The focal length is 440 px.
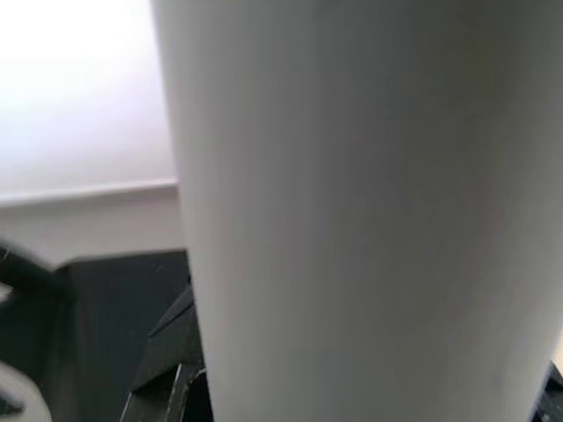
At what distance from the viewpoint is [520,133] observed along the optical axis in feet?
0.14

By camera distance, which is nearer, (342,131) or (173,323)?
(342,131)

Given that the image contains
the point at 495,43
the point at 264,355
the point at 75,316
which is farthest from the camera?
the point at 75,316

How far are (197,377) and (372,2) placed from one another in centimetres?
5.7

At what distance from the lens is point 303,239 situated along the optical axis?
4.9cm

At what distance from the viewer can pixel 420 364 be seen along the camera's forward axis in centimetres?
5.4

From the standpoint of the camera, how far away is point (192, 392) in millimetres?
66

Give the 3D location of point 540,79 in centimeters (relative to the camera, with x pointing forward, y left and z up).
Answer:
(3.9, -2.4, 1.2)

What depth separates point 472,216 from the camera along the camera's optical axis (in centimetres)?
4.5

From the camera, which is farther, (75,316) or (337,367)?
(75,316)

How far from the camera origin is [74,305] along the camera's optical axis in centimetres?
33.7

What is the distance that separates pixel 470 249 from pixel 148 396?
0.05 metres

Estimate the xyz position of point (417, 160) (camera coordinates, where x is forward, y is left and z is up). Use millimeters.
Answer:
(42, -13, 5)

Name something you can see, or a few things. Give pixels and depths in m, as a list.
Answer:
- leg (371, 182): 0.044 m

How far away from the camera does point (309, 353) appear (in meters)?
0.06

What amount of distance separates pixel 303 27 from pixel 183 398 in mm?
53

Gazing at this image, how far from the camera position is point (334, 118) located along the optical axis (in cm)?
4.2

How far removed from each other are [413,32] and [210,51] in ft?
0.07
